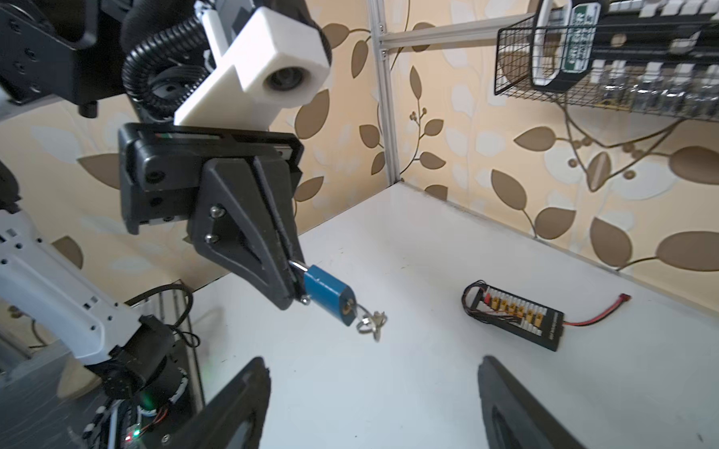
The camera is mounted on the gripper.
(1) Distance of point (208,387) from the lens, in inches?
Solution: 19.1 inches.
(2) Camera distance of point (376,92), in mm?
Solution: 872 millimeters.
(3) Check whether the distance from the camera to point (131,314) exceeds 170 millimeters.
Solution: Yes.
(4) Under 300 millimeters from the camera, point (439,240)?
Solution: No.
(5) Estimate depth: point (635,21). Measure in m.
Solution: 0.276 meters.
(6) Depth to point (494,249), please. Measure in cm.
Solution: 61.4 centimeters.
